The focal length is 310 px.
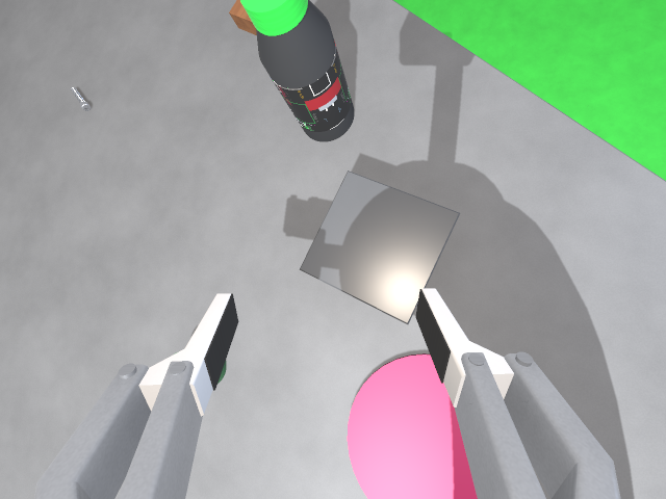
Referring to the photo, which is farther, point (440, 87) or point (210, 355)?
point (440, 87)

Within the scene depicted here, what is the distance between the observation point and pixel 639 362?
0.567 ft

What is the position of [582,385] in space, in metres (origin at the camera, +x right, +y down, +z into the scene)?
(0.143, 0.078, 0.177)

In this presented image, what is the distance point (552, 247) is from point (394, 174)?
111 millimetres

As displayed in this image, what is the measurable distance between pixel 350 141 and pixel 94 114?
266 millimetres

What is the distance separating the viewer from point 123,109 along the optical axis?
11.82 inches

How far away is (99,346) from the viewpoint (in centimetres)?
26.2

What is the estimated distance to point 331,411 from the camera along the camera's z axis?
0.682ft

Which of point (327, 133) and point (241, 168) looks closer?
point (327, 133)

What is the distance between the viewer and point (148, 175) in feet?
0.917

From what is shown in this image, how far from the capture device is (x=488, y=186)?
20.7 cm

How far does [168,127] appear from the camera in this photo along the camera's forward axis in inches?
11.14

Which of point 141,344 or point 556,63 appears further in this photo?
point 556,63

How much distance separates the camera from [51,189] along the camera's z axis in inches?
12.04

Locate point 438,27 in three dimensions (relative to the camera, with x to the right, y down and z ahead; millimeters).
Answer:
(403, -847, 1181)

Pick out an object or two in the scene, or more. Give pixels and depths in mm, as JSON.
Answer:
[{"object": "bottle", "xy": [303, 64], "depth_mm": 167}, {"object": "bolt", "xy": [81, 100], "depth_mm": 308}, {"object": "coaster", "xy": [408, 435], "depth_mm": 191}, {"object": "box", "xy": [379, 244], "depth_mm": 178}]

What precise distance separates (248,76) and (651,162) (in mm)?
1243

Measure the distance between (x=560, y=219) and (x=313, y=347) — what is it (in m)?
0.180
